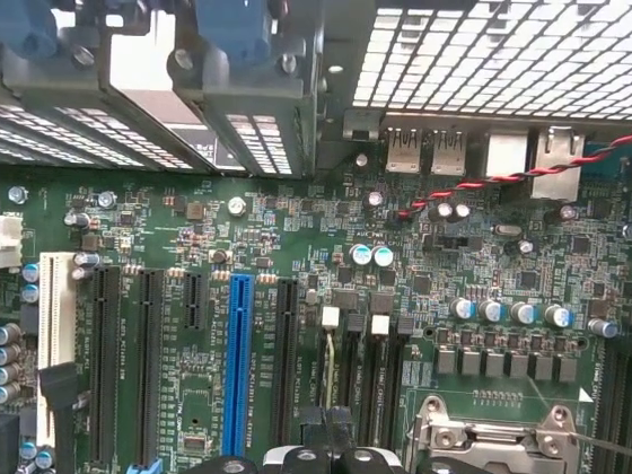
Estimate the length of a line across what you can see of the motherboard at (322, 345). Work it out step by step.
Real span ≈ 27.2 cm
Edges: (1, 349), (605, 343)
Apparent span = √((605 - 1)² + (349 - 343)²) = 604 px
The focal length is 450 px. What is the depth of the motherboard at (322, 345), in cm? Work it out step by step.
Distance = focal length × real span / apparent span = 450 × 27.2 / 604 = 20.3 cm
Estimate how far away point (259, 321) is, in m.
0.200
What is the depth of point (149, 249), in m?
0.201
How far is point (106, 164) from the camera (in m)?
0.184
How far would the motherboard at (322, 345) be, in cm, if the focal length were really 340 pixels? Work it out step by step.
Distance = focal length × real span / apparent span = 340 × 27.2 / 604 = 15.3 cm
